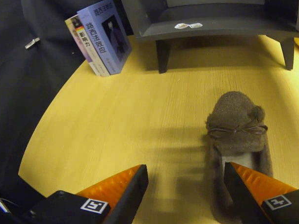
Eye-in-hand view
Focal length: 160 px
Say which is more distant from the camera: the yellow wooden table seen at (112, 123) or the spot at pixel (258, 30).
The yellow wooden table seen at (112, 123)
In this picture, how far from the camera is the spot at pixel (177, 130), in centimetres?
28.8 cm
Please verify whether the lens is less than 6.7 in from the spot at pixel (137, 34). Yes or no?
No
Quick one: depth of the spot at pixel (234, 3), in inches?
14.4 in
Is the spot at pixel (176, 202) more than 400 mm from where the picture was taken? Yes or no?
No
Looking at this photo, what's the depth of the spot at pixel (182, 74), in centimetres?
38.7 cm
